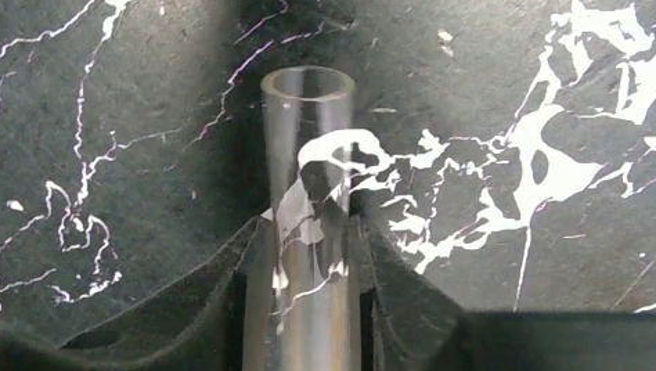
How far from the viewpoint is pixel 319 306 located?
0.558 ft

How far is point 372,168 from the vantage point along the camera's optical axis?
0.147m

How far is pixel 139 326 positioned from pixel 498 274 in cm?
11.2

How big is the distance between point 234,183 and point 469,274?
6.9cm

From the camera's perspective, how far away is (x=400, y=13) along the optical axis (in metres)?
0.126

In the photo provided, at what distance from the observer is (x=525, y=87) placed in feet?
0.445

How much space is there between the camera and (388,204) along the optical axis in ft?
0.500

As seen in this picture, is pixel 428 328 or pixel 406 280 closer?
pixel 428 328

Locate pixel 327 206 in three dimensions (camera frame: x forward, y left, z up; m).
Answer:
(0.152, 0.000, -0.005)

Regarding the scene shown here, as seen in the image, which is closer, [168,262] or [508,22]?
[508,22]

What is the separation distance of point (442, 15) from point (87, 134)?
0.085 m

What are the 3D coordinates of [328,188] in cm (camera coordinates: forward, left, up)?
(14.9, 0.0, -0.1)

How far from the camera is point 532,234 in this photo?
0.159 m

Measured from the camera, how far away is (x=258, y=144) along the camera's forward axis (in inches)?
5.61

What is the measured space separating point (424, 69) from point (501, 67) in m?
0.017

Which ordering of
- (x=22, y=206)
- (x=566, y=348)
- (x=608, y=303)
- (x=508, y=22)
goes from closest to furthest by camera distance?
(x=566, y=348) → (x=508, y=22) → (x=22, y=206) → (x=608, y=303)

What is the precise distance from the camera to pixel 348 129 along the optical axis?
0.462 feet

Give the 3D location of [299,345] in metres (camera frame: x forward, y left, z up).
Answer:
(0.179, 0.008, -0.047)

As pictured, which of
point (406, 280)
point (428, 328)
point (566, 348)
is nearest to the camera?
point (566, 348)

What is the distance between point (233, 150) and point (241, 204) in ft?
0.051

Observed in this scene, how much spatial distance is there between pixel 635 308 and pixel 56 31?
0.556 feet

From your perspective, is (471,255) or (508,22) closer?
(508,22)

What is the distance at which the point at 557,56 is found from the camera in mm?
132
